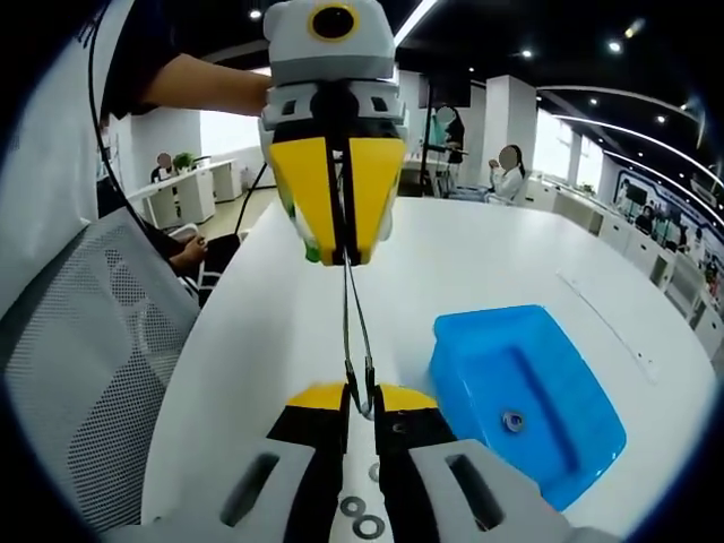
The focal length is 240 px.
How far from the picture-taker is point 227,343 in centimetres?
20.6

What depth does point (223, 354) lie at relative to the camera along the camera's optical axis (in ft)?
0.63

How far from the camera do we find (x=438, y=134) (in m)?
1.54

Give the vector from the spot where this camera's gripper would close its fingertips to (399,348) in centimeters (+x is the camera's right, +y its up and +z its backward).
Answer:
(2.9, -0.6, -9.0)

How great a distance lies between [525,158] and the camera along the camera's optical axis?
306.1 centimetres

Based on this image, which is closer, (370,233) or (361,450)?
(370,233)

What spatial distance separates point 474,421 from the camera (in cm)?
11.0

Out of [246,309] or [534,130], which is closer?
[246,309]

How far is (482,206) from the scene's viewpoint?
690mm

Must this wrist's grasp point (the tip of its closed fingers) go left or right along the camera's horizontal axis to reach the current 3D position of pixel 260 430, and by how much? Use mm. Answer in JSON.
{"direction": "left", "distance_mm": 81}

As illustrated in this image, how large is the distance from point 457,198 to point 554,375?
2088 mm

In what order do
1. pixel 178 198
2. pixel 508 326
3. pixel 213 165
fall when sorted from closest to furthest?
pixel 508 326, pixel 178 198, pixel 213 165

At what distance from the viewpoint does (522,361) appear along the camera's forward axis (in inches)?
7.48

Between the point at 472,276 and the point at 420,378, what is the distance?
7.81 inches

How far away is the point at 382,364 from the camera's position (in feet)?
0.66

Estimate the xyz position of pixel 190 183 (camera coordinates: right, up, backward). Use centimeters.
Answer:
(-228.1, 121.4, -234.2)

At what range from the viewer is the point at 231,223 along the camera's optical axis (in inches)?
99.50

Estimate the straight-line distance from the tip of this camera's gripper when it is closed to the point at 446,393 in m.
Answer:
0.07

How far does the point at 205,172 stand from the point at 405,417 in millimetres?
3596

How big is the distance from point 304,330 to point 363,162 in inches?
7.30

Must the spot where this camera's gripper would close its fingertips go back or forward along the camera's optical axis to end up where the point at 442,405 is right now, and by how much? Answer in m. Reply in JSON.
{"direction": "forward", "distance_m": 0.035}

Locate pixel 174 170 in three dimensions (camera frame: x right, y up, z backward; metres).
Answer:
(-2.684, 1.501, -2.320)

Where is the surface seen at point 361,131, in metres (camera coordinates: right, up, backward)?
(-0.001, 0.064, -0.093)

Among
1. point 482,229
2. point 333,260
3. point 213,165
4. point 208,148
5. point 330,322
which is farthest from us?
point 208,148

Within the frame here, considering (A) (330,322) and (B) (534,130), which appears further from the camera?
(B) (534,130)

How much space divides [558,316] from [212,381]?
41.4 centimetres

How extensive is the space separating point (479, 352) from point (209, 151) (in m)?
4.93
